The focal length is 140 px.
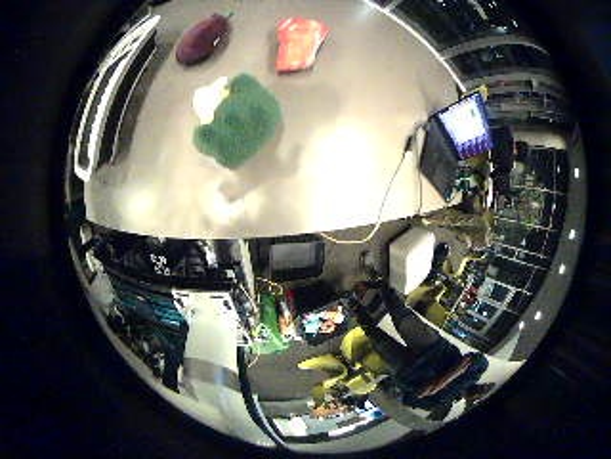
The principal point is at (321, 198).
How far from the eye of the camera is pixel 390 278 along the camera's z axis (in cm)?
140.2

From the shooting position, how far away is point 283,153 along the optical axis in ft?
0.889

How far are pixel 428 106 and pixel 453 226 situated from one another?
4.413ft

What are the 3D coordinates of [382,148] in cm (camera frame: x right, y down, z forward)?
(16.2, -12.3, 36.9)

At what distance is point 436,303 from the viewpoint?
1.495m

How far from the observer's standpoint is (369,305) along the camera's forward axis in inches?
58.36

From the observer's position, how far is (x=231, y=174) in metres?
0.237

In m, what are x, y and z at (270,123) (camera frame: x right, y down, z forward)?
(-0.078, -0.101, 0.189)

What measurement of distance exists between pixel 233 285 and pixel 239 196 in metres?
0.188

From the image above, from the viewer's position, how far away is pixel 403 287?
47.41 inches

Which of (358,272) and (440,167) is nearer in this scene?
(440,167)

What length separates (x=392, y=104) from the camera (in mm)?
372

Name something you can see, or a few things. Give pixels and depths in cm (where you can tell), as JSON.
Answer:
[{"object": "dark purple rounded toy", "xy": [203, 37]}, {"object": "open laptop", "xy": [459, 138]}, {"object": "cream stem", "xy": [209, 100], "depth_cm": 18.1}, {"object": "red-orange toy", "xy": [298, 41]}, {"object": "pale table", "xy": [344, 134], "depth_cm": 31.9}, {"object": "yellow cord", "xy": [365, 240]}]

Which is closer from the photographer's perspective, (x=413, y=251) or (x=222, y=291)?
(x=222, y=291)

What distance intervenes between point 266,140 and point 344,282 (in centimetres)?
142.7

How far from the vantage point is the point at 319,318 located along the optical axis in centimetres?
103.0

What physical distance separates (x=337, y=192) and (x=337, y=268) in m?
1.094

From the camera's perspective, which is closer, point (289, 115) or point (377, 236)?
point (289, 115)
